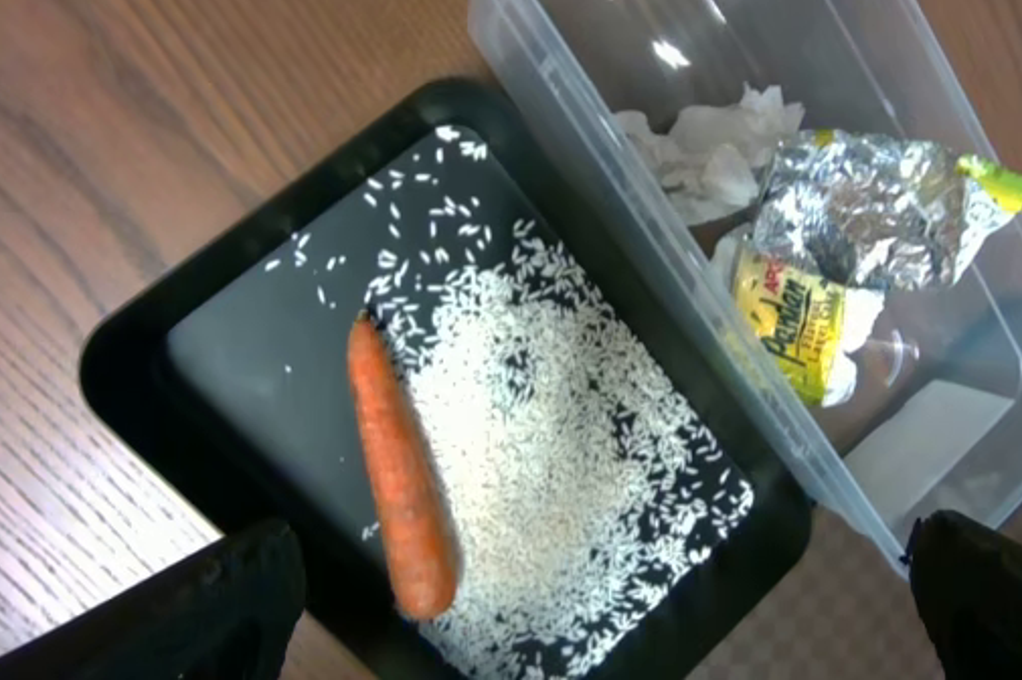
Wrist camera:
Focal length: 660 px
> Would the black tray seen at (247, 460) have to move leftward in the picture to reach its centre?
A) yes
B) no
B)
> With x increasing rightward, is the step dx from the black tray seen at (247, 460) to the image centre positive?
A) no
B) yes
B)
